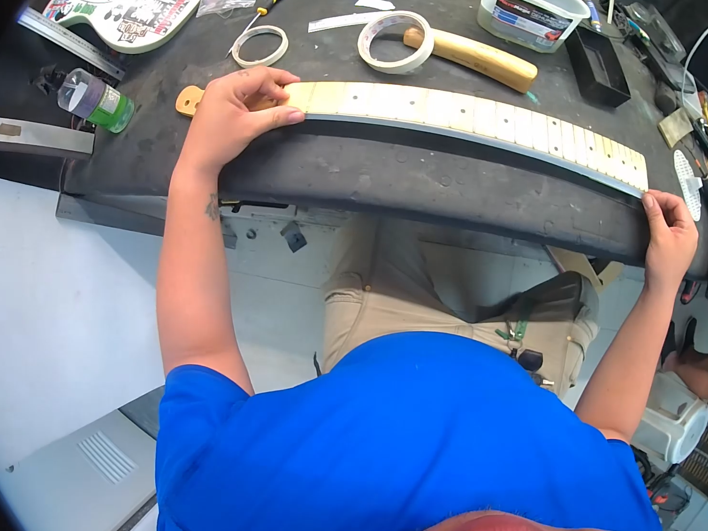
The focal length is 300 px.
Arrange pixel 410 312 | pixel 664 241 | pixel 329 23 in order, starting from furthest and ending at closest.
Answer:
pixel 410 312 → pixel 329 23 → pixel 664 241

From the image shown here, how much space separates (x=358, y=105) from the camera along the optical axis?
280 millimetres

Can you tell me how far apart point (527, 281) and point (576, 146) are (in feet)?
2.78

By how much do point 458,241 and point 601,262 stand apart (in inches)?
21.05

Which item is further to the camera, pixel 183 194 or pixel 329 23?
pixel 329 23

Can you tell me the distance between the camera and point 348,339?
0.50 metres

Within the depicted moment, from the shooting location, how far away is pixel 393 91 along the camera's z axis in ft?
0.90

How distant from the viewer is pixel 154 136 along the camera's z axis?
35.5 cm

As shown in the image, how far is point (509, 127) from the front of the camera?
0.840 feet

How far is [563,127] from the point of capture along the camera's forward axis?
24.7 cm

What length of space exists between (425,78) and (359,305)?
1.198 feet

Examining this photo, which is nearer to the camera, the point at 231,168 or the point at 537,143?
the point at 537,143

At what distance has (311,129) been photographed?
1.045 feet

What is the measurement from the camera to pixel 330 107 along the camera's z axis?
284 mm

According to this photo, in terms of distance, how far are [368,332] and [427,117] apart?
0.35m

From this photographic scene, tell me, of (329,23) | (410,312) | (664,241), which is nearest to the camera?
(664,241)

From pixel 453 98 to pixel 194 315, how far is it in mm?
361

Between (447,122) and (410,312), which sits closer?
(447,122)

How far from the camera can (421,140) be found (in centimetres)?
29.9

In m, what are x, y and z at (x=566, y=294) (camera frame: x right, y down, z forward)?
(0.434, 0.060, 0.488)

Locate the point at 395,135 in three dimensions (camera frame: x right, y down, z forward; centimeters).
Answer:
(4.2, -14.4, 30.1)

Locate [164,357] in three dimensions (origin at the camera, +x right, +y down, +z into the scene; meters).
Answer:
(-0.240, 0.110, 0.297)

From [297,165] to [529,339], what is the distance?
0.48 m
